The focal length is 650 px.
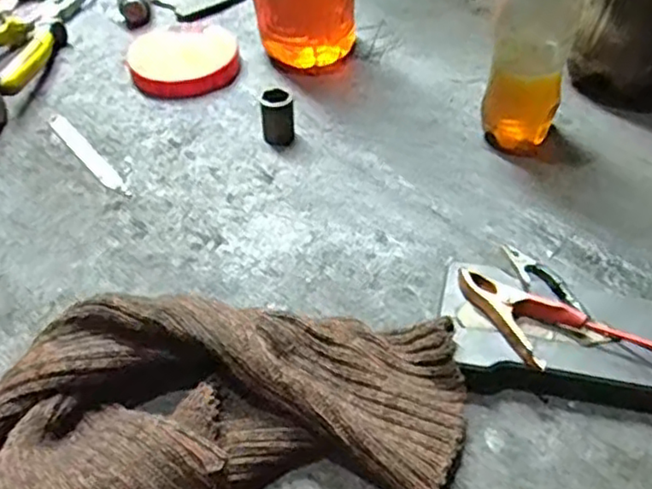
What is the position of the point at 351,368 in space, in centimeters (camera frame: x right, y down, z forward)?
(1.3, 6.2, 32.4)

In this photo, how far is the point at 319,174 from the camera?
17.91 inches

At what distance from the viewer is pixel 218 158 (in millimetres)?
476

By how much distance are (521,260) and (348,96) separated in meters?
0.226

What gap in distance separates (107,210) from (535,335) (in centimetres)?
29.2

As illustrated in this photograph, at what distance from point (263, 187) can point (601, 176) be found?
228mm

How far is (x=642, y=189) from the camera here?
43.1cm

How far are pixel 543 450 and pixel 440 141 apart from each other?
0.242m

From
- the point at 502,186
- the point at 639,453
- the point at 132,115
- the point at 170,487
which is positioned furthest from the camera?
the point at 132,115

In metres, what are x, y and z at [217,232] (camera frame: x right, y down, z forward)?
(-0.070, -0.007, 0.424)

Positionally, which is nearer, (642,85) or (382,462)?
(382,462)

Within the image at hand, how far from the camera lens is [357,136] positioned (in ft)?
1.593

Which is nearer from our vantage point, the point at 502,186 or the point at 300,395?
the point at 300,395

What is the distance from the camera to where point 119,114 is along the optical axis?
20.38 inches

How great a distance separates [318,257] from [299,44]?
0.716 ft

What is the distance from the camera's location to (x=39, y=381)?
0.310m

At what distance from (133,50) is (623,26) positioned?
375mm

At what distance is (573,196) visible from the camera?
42.9 cm

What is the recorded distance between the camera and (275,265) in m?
0.402

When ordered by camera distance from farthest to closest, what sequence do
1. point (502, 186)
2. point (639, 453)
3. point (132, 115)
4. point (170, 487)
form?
point (132, 115)
point (502, 186)
point (639, 453)
point (170, 487)

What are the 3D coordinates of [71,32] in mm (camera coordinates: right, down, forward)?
(-229, -190, 597)

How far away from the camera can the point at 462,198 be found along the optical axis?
432mm
